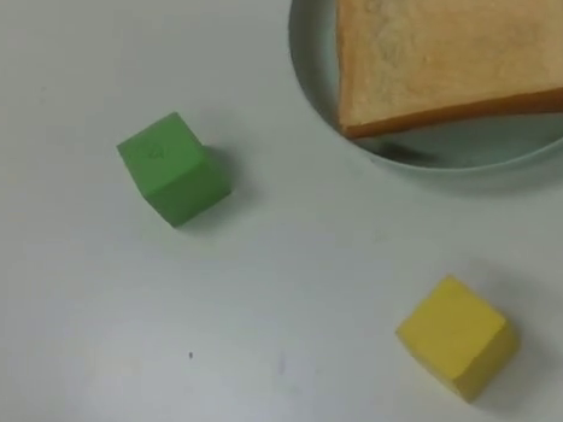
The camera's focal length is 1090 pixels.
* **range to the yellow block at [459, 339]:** 45.7 cm.
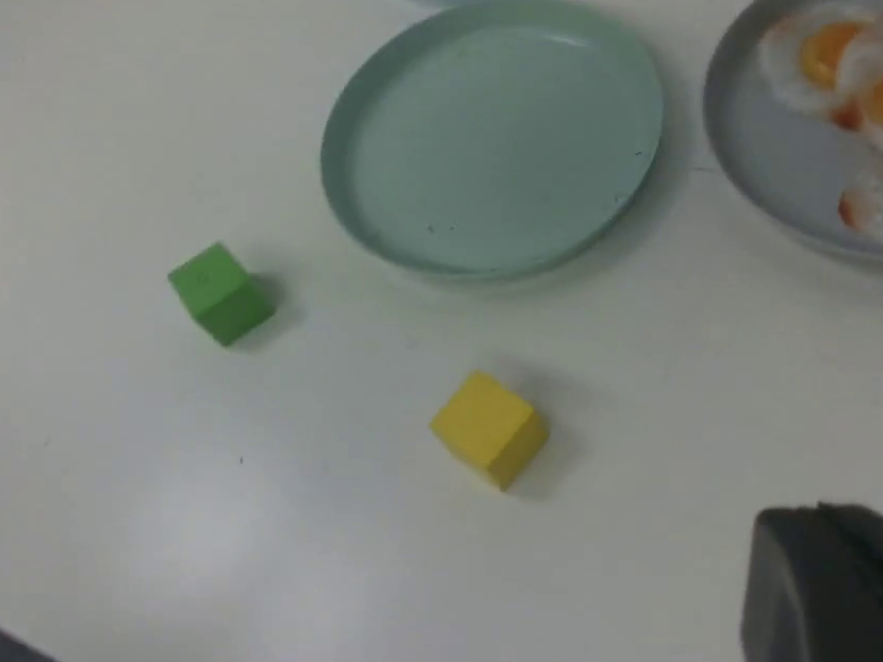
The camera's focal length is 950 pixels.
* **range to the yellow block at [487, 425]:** 41.9 cm.
